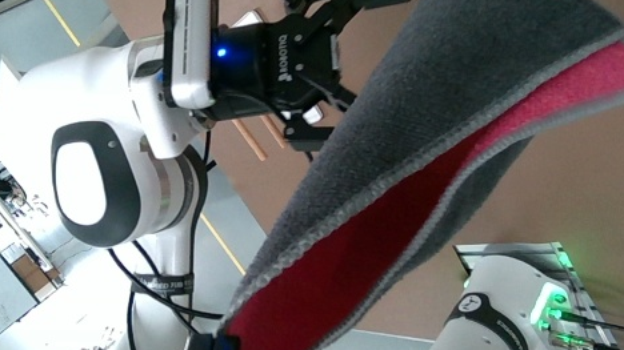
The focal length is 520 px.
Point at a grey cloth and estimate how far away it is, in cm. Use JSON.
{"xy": [486, 36], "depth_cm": 18.8}
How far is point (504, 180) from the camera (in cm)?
79.9
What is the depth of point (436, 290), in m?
1.084
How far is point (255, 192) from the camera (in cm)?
137.3
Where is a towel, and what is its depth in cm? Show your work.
Position in the image: (498, 59)
Endpoints: (250, 264), (591, 1)
Size in the image = sqrt((591 - 250)^2 + (264 - 1)^2) = 431 px
Physical size: about 15.4 cm
Distance = focal length * physical size / size in the image = 520 * 15.4 / 431 = 18.6 cm
